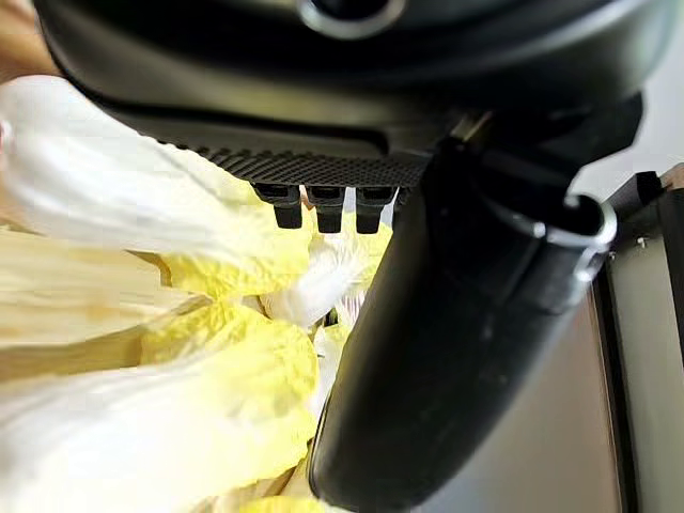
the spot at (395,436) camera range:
0.07 m
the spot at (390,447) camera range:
0.07 m
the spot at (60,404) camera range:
0.12 m
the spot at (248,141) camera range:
0.06 m
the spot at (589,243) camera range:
0.05 m
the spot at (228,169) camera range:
0.08 m
